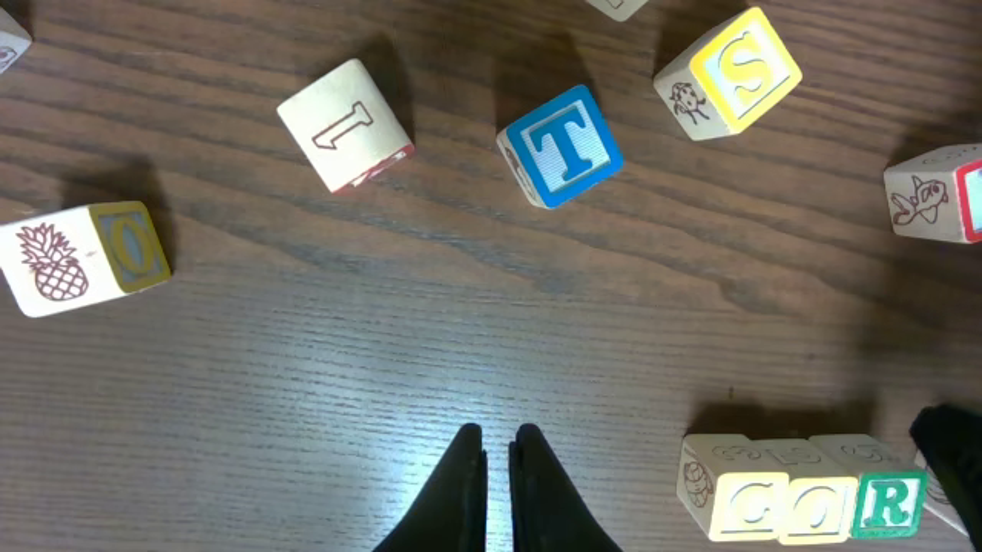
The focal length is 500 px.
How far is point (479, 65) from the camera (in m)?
0.181
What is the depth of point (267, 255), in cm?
18.7
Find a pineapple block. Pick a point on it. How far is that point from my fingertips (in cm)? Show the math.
Where the fingertips would meet: pixel (489, 453), depth: about 9.5 cm
Pineapple block: pixel (85, 253), depth: about 15.2 cm
Ahead = object depth - fingertip depth = 15.2 - 9.5 = 5.7 cm
Right of the fingertips: about -12.5 cm
Down from the fingertips: about -4.1 cm
Distance = sqrt(ahead^2 + right^2 + down^2) = sqrt(5.7^2 + (-12.5)^2 + (-4.1)^2) = 14.3 cm
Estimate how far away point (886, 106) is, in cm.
19.9
